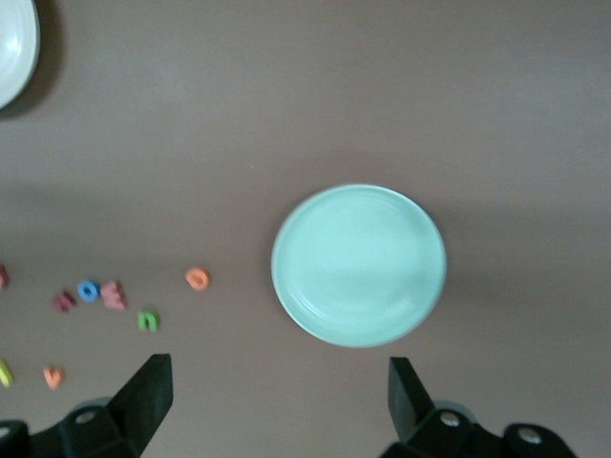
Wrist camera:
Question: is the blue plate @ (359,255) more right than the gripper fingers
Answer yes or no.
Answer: Yes

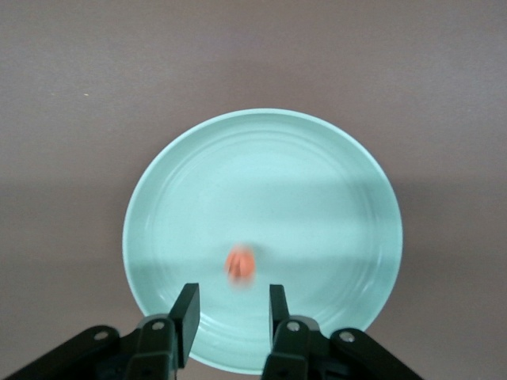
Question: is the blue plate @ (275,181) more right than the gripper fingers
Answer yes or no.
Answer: Yes

